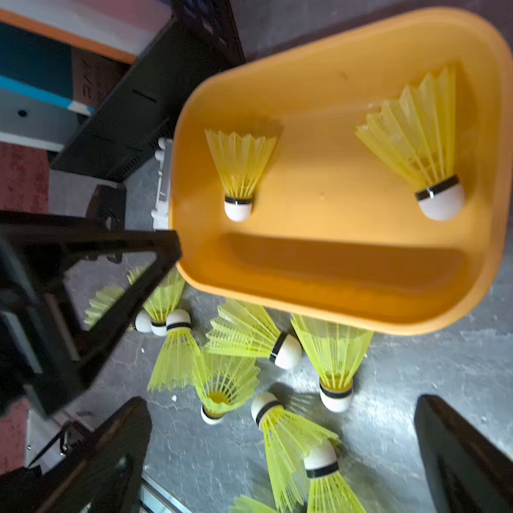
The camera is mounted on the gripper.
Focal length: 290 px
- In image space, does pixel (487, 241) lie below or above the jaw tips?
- above
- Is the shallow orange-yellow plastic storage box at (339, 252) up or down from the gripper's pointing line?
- down
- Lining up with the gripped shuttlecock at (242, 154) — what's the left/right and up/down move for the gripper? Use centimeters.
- 3.5 cm to the left; 4.7 cm up
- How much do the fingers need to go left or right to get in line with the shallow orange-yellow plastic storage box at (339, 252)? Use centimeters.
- 4.7 cm to the right
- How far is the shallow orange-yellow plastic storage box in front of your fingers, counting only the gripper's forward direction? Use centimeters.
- 15.4 cm
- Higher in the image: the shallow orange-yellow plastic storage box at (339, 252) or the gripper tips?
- the shallow orange-yellow plastic storage box at (339, 252)
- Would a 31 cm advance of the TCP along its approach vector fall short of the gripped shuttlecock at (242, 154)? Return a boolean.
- false
